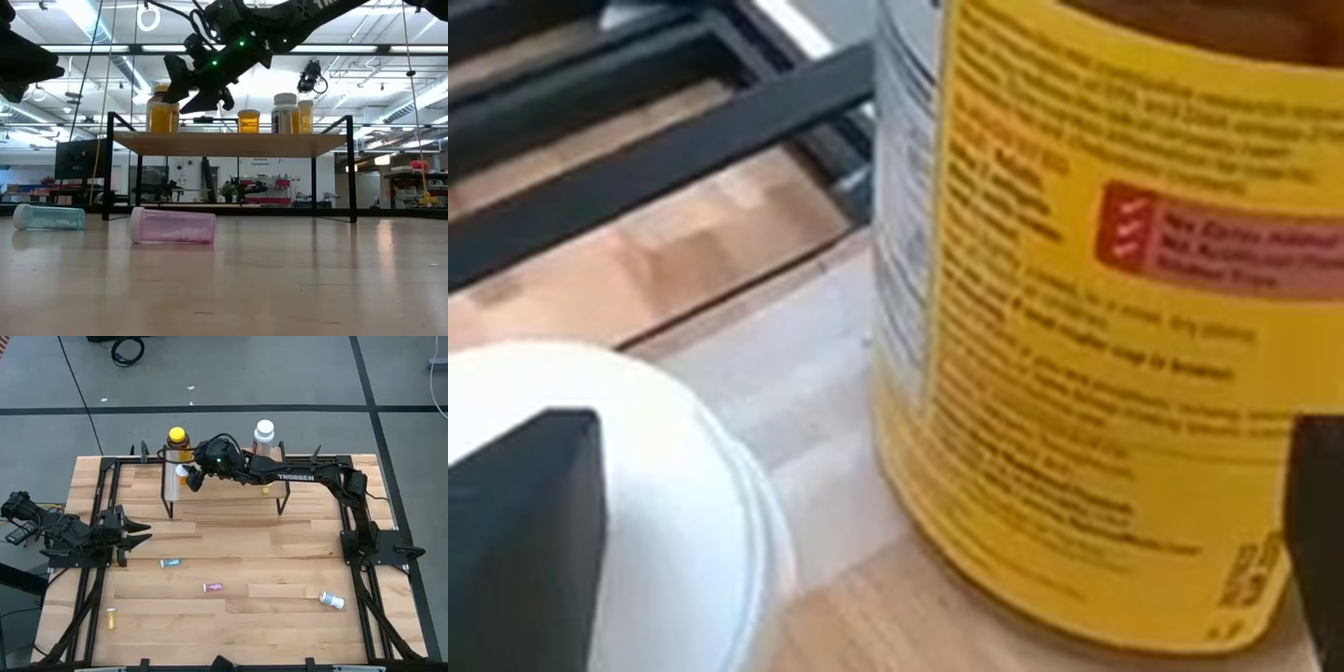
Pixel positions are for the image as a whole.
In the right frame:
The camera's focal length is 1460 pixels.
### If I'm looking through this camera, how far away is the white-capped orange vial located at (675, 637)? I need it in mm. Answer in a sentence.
The depth is 104 mm.

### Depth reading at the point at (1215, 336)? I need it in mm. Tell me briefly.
131 mm.

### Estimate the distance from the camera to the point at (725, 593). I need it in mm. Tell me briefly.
106 mm, roughly.

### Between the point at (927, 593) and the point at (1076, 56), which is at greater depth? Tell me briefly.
The point at (927, 593), I'd say.

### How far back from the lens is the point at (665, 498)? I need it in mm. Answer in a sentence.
It's roughly 111 mm from the lens.

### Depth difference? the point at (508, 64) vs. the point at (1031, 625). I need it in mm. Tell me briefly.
By about 293 mm.

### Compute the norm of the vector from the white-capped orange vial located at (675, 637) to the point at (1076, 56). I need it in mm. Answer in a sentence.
That's roughly 54 mm.

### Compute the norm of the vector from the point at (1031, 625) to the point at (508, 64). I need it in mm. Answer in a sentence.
I'd say 351 mm.

